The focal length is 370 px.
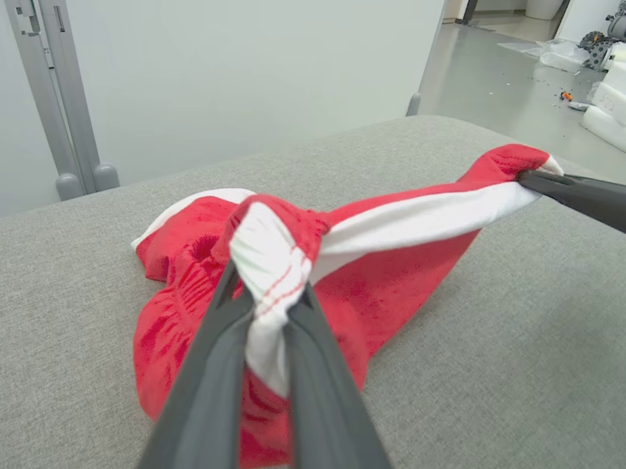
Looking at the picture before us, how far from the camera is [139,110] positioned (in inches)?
24.73

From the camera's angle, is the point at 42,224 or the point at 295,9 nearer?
the point at 42,224

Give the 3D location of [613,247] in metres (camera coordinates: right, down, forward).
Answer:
(0.292, 0.012, 0.405)

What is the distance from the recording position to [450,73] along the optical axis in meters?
2.689

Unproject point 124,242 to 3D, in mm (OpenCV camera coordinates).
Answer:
(-159, 7, 293)

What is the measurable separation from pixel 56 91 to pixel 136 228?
39.2 cm

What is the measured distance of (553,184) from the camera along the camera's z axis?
0.816 feet

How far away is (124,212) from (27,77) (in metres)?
0.360

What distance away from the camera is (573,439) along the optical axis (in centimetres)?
23.8

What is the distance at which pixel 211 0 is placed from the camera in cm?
61.5

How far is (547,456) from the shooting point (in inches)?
8.90

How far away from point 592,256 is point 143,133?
2.201 feet

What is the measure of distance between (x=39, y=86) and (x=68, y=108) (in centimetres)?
5.3

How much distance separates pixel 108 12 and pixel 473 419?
2.190ft

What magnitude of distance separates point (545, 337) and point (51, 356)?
0.338 meters

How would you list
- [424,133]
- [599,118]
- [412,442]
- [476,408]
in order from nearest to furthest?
[412,442] < [476,408] < [424,133] < [599,118]

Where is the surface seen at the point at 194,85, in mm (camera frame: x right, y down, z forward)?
(-222, -284, 676)

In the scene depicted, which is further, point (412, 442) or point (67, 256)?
point (67, 256)

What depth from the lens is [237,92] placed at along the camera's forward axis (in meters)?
0.750

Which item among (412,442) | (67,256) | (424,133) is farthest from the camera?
(424,133)

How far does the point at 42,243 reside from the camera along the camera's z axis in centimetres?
27.9

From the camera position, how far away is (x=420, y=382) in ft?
0.793
